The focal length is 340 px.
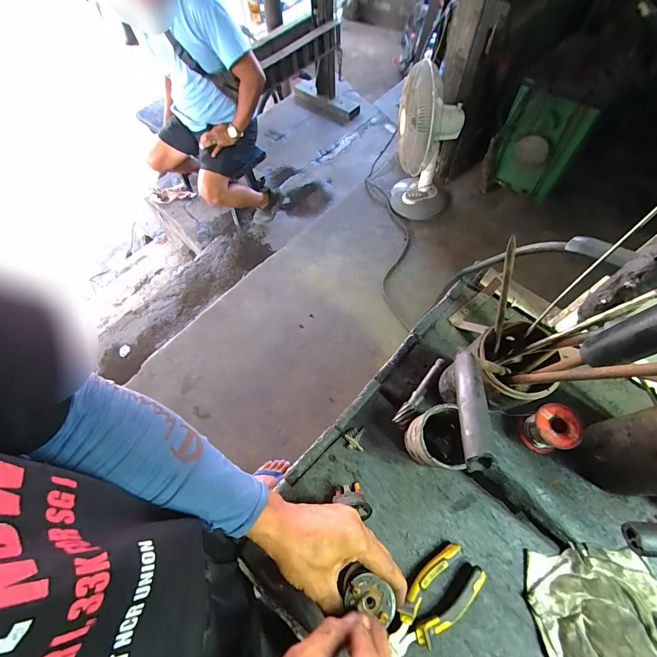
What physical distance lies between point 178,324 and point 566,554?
1821mm

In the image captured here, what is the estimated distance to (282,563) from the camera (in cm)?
33.2

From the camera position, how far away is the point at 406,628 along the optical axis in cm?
38.0

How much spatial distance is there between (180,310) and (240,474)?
1703 millimetres

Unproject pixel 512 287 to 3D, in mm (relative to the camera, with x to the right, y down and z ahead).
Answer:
(292, -65, 540)

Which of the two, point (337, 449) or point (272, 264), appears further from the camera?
point (272, 264)

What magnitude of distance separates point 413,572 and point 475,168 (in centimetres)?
201.0

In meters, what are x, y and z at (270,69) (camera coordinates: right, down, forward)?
(-0.336, -1.515, 1.984)

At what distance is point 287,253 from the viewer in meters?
1.637

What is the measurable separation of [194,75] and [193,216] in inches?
36.30

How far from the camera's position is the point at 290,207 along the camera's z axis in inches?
89.16

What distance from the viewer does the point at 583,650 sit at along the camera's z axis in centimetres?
36.1

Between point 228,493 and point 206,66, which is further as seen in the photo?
point 206,66

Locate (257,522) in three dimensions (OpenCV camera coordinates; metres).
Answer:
(-0.070, 0.192, 0.336)

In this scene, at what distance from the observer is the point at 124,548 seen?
229 mm

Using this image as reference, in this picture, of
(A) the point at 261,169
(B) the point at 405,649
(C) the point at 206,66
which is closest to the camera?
(B) the point at 405,649

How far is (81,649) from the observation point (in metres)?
0.195

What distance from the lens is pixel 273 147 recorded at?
246.8 centimetres

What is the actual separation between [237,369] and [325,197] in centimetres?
153.8

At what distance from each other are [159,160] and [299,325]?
130.2 centimetres

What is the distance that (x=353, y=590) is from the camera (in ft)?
1.119

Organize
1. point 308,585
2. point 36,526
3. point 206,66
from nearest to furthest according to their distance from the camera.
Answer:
point 36,526, point 308,585, point 206,66

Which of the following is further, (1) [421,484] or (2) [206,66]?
(2) [206,66]
